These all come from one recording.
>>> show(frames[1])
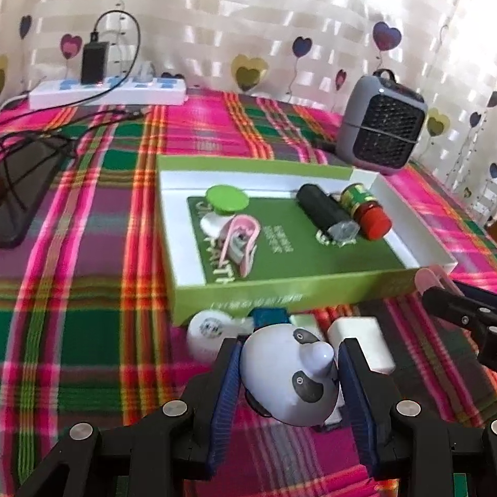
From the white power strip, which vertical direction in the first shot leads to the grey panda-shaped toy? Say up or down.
Down.

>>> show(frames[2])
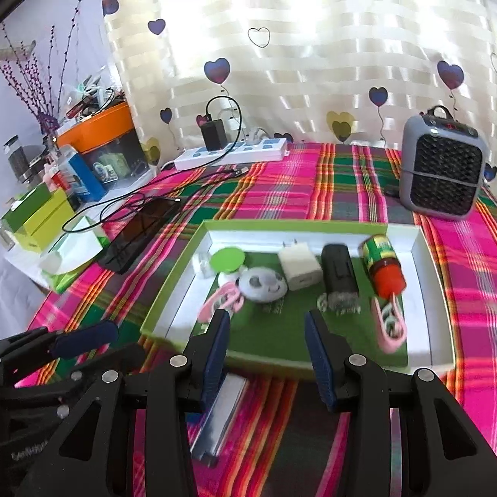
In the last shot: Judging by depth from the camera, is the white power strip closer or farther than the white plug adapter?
Farther.

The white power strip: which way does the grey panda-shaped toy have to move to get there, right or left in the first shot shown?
Left.

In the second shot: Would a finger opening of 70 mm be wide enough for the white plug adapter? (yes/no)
Yes.

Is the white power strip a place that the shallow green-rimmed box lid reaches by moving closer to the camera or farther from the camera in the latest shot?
Farther.

